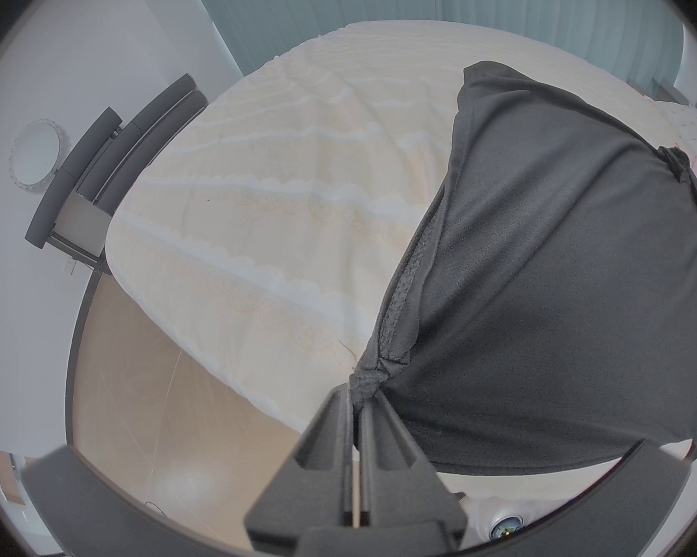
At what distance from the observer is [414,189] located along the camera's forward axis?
13.3 cm

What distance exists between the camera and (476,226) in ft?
0.335

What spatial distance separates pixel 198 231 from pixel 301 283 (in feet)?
0.432

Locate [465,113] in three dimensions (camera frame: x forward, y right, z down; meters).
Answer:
(0.136, 0.100, -0.144)

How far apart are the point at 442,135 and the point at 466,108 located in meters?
0.041

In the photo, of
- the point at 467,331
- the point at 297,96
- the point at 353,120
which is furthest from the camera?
the point at 297,96

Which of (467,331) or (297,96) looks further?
(297,96)

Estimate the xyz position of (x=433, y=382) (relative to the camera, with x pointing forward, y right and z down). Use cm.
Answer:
(9.0, 4.1, 5.1)

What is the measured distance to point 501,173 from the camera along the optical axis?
0.362 feet

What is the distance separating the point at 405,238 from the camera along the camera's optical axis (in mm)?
122

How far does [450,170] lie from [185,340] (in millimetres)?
234

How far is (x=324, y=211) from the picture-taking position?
143 millimetres

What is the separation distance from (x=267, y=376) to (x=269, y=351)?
0.016m

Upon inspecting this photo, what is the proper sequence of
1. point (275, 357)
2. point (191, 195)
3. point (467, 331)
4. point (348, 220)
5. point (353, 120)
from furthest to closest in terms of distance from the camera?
point (191, 195) > point (353, 120) > point (348, 220) > point (275, 357) > point (467, 331)

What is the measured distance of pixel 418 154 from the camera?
0.144 m

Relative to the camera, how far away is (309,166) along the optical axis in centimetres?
16.7

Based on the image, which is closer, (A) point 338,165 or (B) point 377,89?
(A) point 338,165

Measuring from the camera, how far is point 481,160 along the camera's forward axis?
11.7cm

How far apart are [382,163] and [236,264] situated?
0.442ft

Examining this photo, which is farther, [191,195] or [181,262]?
[191,195]

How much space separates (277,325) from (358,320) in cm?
4.9

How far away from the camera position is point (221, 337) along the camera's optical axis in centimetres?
13.0

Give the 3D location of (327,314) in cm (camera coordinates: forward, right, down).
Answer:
(11.5, -1.2, 2.0)
